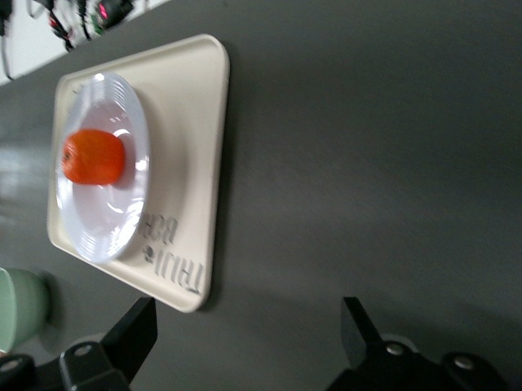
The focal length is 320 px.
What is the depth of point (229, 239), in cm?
28.6
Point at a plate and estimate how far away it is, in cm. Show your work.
Location: (100, 215)
Opposite edges: (98, 262), (106, 73)
Apparent span = √((106 - 98)² + (262 - 73)²) = 189 px
Physical span ≈ 23.7 cm
Distance from the camera = focal length × physical span / apparent span = 320 × 23.7 / 189 = 40.1 cm
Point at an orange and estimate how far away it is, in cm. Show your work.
Location: (93, 154)
Opposite edges: (92, 129), (92, 184)
Apparent span = 184 - 129 = 55 px
Physical span ≈ 6.4 cm
Distance from the camera = focal length × physical span / apparent span = 320 × 6.4 / 55 = 37.2 cm
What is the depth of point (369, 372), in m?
0.094
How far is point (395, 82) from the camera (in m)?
0.202
